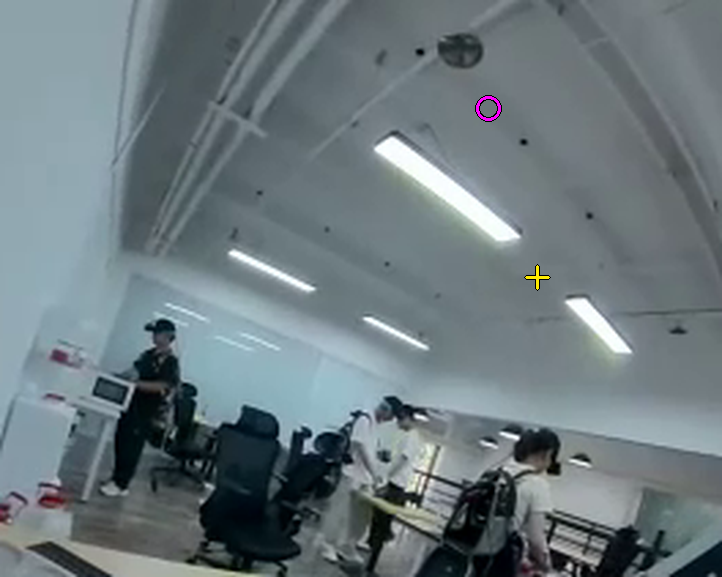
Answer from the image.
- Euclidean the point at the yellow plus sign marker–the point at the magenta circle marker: 2.47m
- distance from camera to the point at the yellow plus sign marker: 4.88m
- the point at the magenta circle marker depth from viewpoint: 2.99m
